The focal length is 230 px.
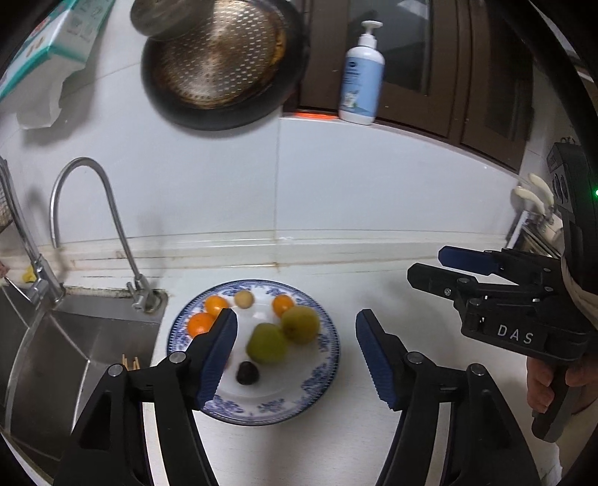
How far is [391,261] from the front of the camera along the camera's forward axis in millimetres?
441

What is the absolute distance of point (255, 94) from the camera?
220 mm

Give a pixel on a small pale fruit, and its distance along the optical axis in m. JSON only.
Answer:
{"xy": [244, 299], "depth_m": 0.311}

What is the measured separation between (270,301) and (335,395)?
0.533ft

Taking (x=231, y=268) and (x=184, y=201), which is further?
(x=231, y=268)

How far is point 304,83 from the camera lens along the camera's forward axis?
0.981 ft

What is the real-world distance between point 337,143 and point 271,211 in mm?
149

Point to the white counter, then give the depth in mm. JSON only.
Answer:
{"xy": [411, 299], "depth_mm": 356}

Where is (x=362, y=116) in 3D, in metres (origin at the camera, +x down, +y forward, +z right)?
(-0.208, 0.292, 0.101)

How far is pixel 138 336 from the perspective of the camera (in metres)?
0.273

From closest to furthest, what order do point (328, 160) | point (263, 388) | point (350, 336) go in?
point (263, 388), point (350, 336), point (328, 160)

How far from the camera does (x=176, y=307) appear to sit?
309 mm

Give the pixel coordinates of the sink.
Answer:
(75, 348)

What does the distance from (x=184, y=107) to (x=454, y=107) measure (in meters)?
0.510

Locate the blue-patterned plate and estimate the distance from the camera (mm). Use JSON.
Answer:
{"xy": [321, 378], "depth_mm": 231}

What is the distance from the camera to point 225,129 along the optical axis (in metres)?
0.267

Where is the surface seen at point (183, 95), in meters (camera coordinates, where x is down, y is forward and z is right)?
(-0.190, 0.202, -0.135)

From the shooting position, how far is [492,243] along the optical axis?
483mm

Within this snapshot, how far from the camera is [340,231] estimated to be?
40.5 centimetres

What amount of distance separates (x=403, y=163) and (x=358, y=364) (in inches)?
12.57

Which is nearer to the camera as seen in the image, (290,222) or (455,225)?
(290,222)
